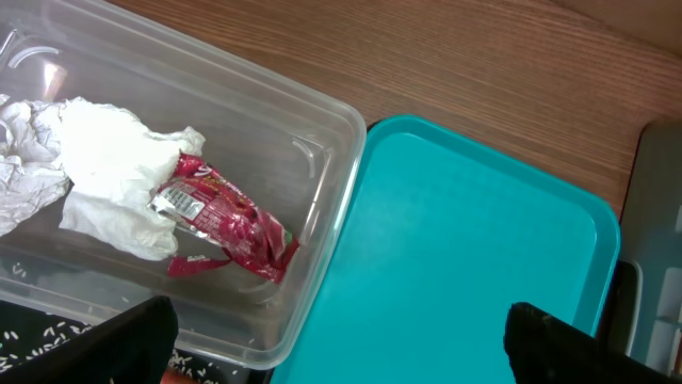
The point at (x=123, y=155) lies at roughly 26cm from the camera.
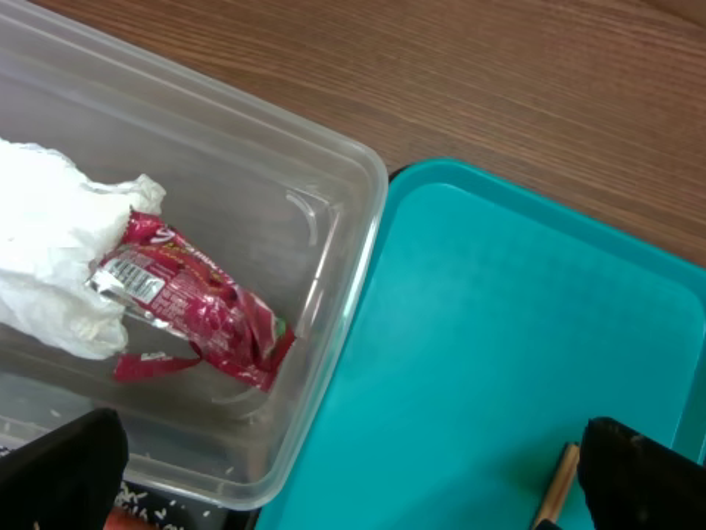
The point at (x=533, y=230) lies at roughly 36cm from the camera.
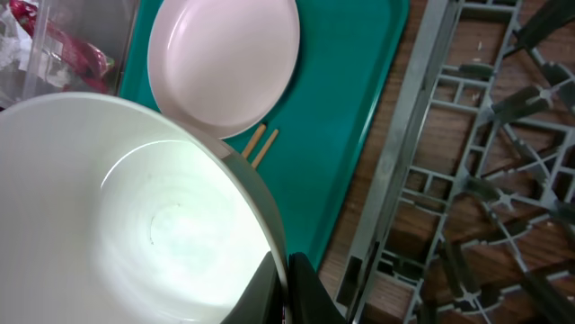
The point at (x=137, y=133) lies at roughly 12cm from the camera.
